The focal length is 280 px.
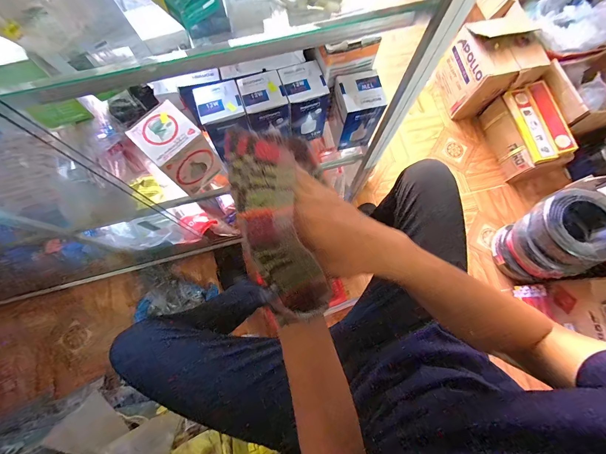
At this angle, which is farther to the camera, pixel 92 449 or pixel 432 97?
pixel 432 97

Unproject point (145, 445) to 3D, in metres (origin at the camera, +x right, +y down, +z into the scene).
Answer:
(-0.400, 0.557, 0.711)

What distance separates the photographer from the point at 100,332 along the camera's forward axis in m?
0.984

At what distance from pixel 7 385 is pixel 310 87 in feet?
4.054

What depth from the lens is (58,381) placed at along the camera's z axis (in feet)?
3.032

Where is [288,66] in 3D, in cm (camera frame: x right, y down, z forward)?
(-2.9, -32.5, 56.6)

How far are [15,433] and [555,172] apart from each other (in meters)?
1.956

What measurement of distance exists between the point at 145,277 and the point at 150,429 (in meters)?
0.489

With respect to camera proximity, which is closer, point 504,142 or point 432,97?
point 504,142

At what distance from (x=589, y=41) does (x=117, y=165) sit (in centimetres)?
164.8

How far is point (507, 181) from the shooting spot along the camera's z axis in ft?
3.805

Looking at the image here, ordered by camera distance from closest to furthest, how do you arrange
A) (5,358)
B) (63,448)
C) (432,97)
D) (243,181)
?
1. (243,181)
2. (63,448)
3. (5,358)
4. (432,97)

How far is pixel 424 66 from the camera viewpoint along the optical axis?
38.7 centimetres

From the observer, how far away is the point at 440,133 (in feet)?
4.025

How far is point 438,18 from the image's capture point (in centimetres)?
32.8

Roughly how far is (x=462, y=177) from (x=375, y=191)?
1.204 ft

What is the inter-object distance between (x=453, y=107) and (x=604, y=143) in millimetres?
527

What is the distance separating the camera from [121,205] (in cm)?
63.6

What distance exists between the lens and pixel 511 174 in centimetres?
114.0

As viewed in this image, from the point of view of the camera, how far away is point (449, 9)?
12.32 inches

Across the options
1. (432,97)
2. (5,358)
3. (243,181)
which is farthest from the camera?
(432,97)

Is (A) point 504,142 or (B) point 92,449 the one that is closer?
(B) point 92,449

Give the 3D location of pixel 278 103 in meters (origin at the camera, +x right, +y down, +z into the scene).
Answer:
(-0.048, -0.242, 0.550)
